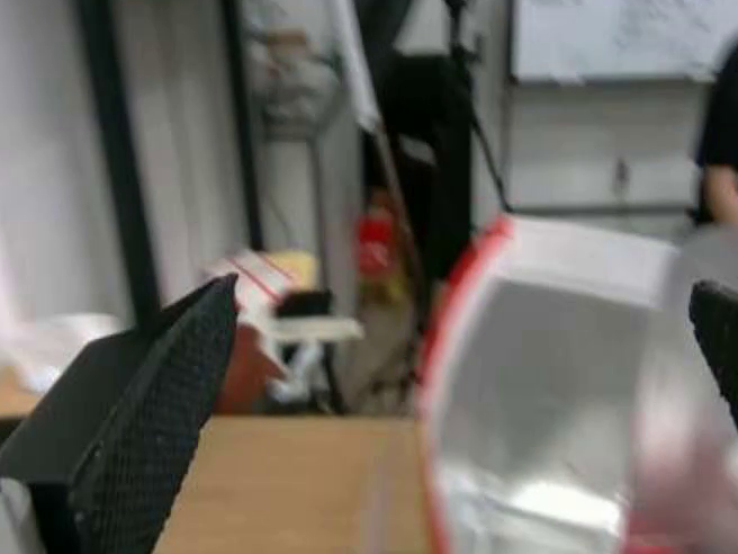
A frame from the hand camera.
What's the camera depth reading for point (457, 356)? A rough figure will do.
0.28 metres.
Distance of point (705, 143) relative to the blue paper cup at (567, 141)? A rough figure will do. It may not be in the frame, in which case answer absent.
absent
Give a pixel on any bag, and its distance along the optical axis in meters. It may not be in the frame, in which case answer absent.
(549, 391), 0.37 metres
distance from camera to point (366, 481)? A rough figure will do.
0.63 metres.
